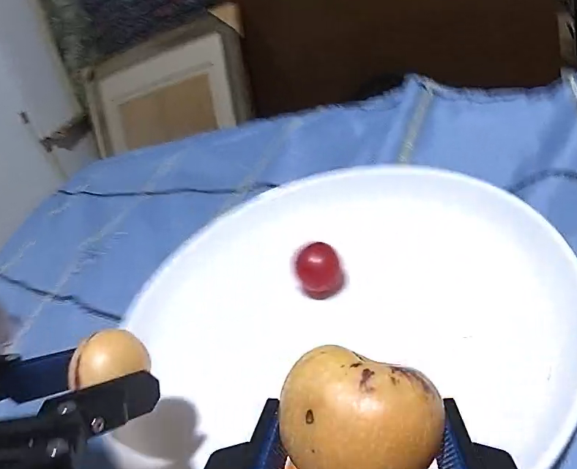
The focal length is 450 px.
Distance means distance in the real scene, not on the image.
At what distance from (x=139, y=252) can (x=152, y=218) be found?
5.7cm

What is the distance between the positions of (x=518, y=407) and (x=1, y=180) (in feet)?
5.09

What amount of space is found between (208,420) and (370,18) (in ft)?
3.55

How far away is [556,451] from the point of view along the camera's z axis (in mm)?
124

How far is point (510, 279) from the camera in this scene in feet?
0.72

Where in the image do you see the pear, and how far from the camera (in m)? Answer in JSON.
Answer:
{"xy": [362, 421], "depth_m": 0.089}

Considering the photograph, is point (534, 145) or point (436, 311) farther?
point (534, 145)

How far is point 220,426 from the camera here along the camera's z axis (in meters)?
0.22

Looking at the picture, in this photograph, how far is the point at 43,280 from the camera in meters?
0.44

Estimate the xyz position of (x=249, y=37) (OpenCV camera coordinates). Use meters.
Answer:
(-0.126, -0.558, 1.195)

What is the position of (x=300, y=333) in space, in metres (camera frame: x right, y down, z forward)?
(0.006, 0.056, 0.253)

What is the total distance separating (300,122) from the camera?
19.47 inches

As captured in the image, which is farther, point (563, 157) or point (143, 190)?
point (143, 190)

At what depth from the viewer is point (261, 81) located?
1.25m

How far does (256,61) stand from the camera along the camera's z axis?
1.23m

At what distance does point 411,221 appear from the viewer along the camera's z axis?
283 mm

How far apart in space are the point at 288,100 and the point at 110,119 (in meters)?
0.66

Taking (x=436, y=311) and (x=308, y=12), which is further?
(x=308, y=12)
